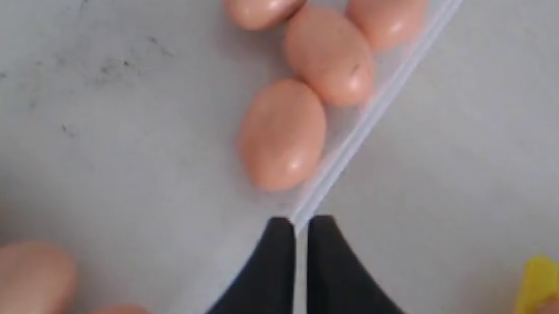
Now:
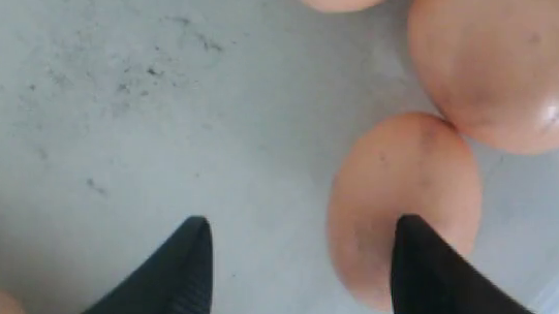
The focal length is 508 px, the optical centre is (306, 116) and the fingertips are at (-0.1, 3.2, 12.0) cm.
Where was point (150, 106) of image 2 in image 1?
[120, 84]
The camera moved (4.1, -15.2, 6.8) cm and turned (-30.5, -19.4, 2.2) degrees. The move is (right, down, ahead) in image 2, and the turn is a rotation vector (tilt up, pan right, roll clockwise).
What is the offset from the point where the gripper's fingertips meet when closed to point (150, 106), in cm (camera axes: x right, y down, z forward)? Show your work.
In image 1: (120, 84)
Lens distortion: small
Corrected for the turn = (120, 84) rotated by (30.5, 19.4, -2.2) degrees = (280, -211)
Parallax in y = -211 − 106 = -317 px
Pixels from centre = -211 − 116 = -327 px
Depth = (focal length × move down − pixels from centre × move ahead) / parallax = (508 × (-15.2) − (-327) × 6.8) / (-317) = (-7721.6 − (-2223.6)) / (-317) = -5498 / (-317) = 17.3 cm
Right of the camera = (x − centre x) × depth / focal length = (150 − 306) × 17.3 / 508 = -5.3 cm
Down from the camera = (y − centre y) × depth / focal length = (106 − 116) × 17.3 / 508 = -0.3 cm
Offset = (right, down, depth) − fingertips = (-5.3, -0.3, 17.3) − (-0.1, 3.2, 12.0) = (-5.2, -3.5, 5.3) cm
Between the fingers? no
